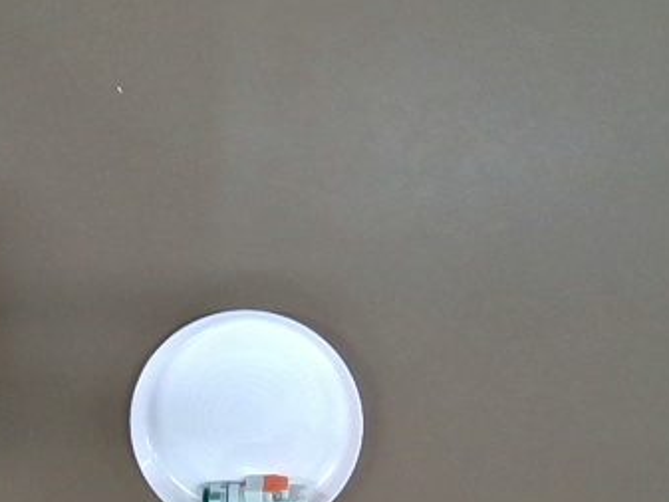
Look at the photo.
Prompt: How far is pixel 255,328 from where the picture was taken, in cm?
Response: 60.0 cm

Prompt: how far away is pixel 280,326 from the camera in this shot
In cm, please.
Response: 59.8 cm

Prompt: Find the distance between pixel 630,108 and the camera. In cm, please.
Response: 61.4 cm

Prompt: At what distance from the camera does pixel 509,249 appear, in cm?
Response: 61.6 cm

Prompt: From pixel 509,249, how far is pixel 503,161, in cm?
Response: 6.8 cm

Prompt: What's the depth of pixel 24,358 in this frame, in cm?
Response: 60.3 cm

Prompt: What's the distance from my viewpoint to pixel 330,72, in cm?
Response: 60.3 cm

